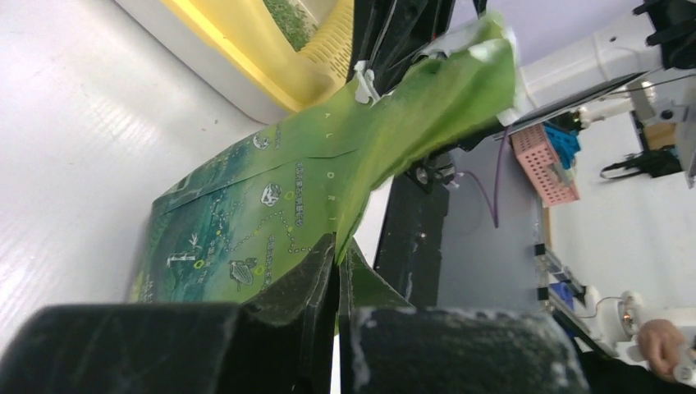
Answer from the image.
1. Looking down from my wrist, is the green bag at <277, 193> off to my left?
yes
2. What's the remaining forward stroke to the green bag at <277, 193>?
around 3.9 cm
